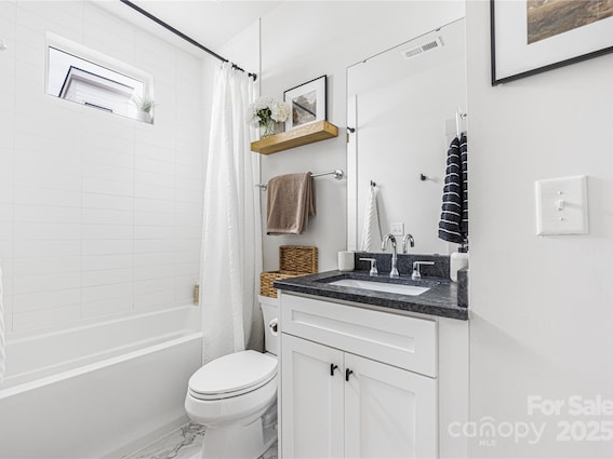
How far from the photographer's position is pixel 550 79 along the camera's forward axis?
69 cm

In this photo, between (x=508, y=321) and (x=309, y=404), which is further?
(x=309, y=404)

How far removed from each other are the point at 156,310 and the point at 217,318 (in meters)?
0.73

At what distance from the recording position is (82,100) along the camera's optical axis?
6.60 ft

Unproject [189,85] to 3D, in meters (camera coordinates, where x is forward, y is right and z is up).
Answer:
(2.55, -1.01, 1.24)

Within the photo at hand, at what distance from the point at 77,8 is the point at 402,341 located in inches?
108

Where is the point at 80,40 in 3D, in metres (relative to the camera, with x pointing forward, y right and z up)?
(1.94, -1.52, 1.27)

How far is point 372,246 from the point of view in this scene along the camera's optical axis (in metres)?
1.58

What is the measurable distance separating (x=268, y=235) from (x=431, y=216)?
44.1 inches

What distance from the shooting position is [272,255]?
2.10m

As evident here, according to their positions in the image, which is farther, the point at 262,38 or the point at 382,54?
the point at 262,38

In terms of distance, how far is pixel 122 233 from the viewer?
6.95ft

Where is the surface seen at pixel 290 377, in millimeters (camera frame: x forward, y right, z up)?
(1145, -64, -567)

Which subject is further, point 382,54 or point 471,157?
point 382,54

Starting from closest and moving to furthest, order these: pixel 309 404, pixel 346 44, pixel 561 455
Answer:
pixel 561 455, pixel 309 404, pixel 346 44

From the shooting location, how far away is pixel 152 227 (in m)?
2.29

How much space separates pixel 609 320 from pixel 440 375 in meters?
0.37

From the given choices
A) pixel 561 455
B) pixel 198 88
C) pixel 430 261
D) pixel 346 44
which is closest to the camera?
pixel 561 455

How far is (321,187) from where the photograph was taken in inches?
71.4

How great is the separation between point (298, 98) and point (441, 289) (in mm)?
1424

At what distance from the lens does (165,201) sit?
2384 millimetres

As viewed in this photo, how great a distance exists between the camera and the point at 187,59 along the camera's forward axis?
253 cm

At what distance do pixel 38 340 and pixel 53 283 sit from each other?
0.34 metres
